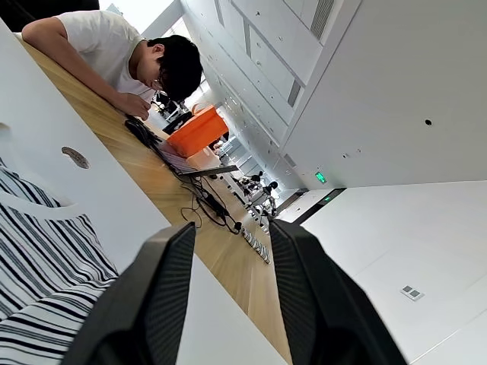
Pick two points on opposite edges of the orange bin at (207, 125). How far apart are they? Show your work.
True size ≈ 12.8 cm
Opposite edges: (188, 121), (205, 145)
Apparent size = √((205 − 188)² + (145 − 121)²) = 29 px
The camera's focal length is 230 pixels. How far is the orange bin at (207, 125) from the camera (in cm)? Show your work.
Depth = focal length × true size ÷ apparent size = 230 × 12.8 ÷ 29 = 101.5 cm
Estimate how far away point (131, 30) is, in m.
0.837
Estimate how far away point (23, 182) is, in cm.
24.4
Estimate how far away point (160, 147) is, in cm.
87.9
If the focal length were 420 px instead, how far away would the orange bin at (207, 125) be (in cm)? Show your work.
Depth = focal length × true size ÷ apparent size = 420 × 12.8 ÷ 29 = 185.4 cm
